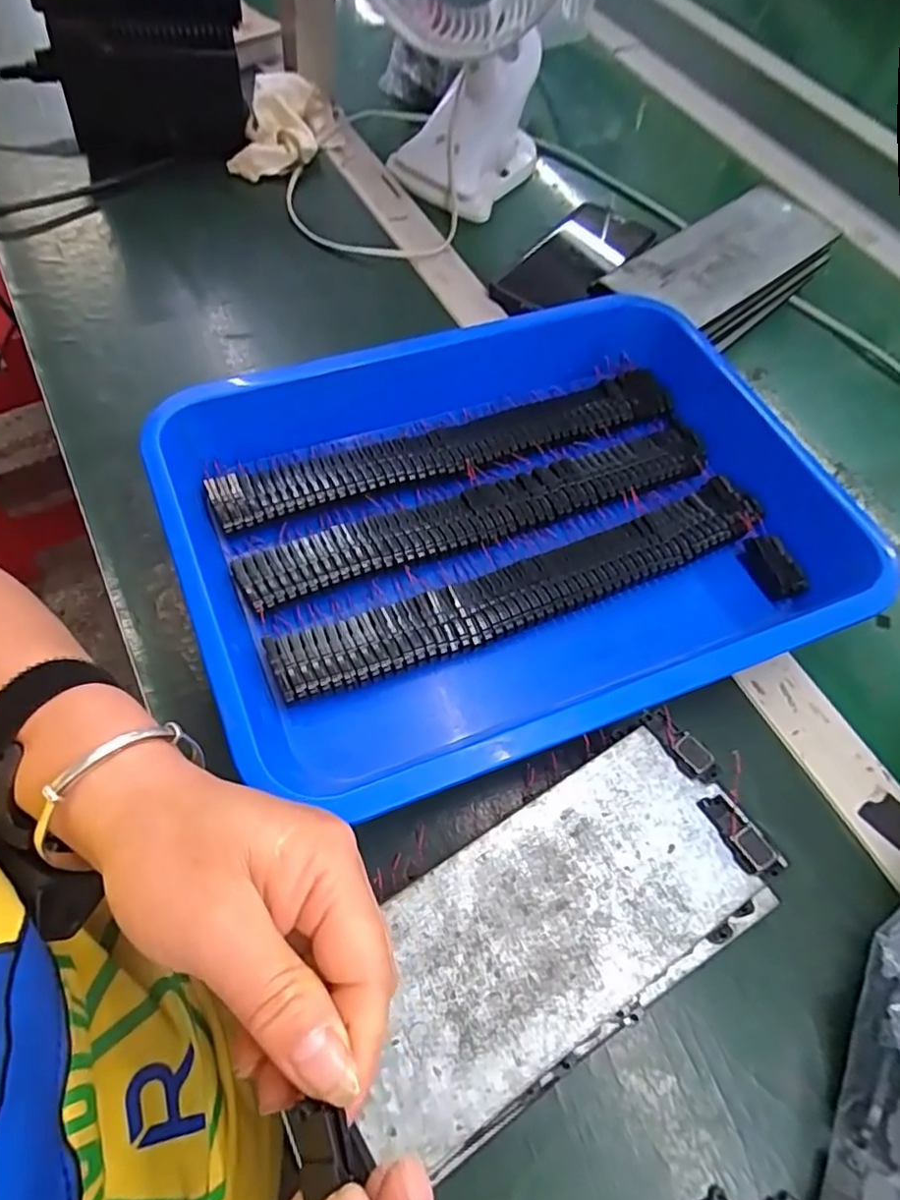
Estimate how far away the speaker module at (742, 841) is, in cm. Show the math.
Endpoints: (705, 797), (774, 875)
Physical size ≈ 4.4 cm
Size in the image = √((774 - 705)² + (875 - 797)²) = 104 px
Focal length ≈ 620 px
Distance from the camera = focal length × physical size / size in the image = 620 × 4.4 / 104 = 26.2 cm
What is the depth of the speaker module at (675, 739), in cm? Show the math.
Endpoints: (649, 712), (714, 781)
Physical size ≈ 4.3 cm
Size in the image = √((714 - 649)² + (781 - 712)²) = 95 px
Distance from the camera = focal length × physical size / size in the image = 620 × 4.3 / 95 = 28.1 cm
